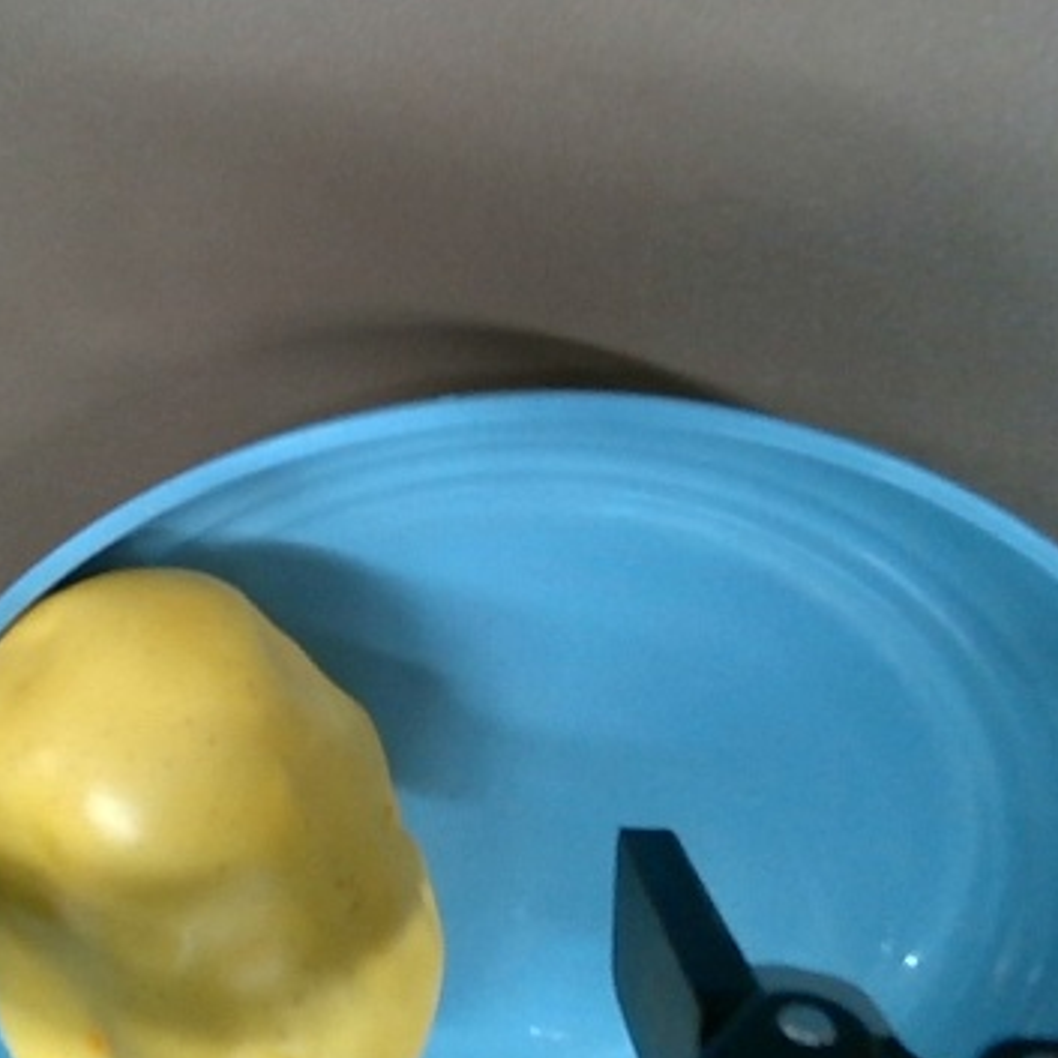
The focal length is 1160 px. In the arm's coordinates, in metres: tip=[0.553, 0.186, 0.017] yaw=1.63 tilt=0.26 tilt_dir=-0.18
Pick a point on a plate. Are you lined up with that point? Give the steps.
Plate: at (957, 795)
Spot straight below the gripper: (284, 849)
Error right in the picture ≈ 0.098 m
Error up in the picture ≈ 0.002 m
Picture right, in the arm's axes = (cos(yaw), sin(yaw)) = (cos(1.63), sin(1.63)) = (-0.059, 0.998)
Picture up, in the arm's axes = (-sin(yaw), cos(yaw)) = (-0.998, -0.059)
Move = error right × picture right + error up × picture up = 0.098 × (-0.059, 0.998) + 0.002 × (-0.998, -0.059) = (-0.008, 0.098) m
Goal = tip + move = (0.553, 0.186) + (-0.008, 0.098) = (0.545, 0.284) m
Distance to move = √((-0.008)² + 0.098²) = 0.098 m
Lined up (within 0.02 m)? 0.098 ≥ 0.02, so no
